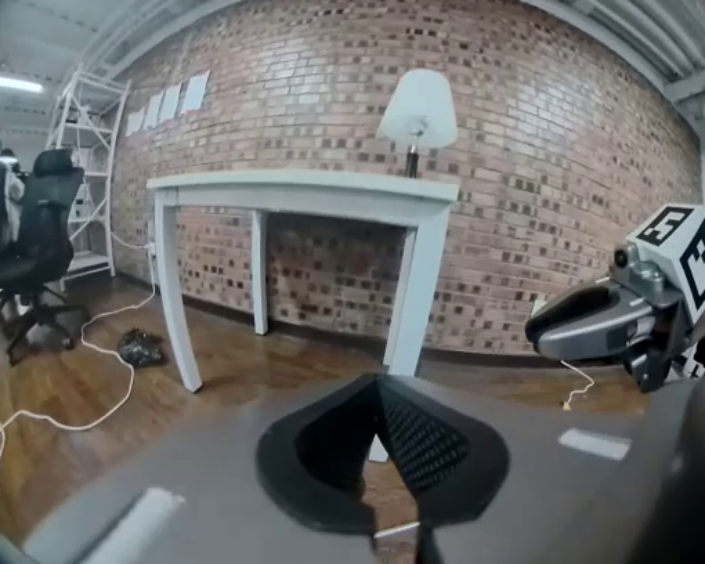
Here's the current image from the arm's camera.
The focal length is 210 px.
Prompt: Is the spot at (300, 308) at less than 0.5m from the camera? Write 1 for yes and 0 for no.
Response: 0

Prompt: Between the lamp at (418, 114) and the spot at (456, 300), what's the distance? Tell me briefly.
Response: Straight line: 0.828m.

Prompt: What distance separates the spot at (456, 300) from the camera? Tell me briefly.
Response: About 0.947m from the camera.

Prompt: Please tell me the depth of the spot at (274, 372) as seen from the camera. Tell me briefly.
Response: 0.875m, roughly.

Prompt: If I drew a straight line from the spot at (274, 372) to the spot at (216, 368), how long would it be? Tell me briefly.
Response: The distance is about 0.267m.

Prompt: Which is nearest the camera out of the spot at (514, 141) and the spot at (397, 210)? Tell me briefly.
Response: The spot at (397, 210) is nearer.

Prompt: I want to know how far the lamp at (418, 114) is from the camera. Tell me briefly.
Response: About 0.389m from the camera.

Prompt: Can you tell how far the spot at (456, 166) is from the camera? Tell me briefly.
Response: Close to 0.793m.

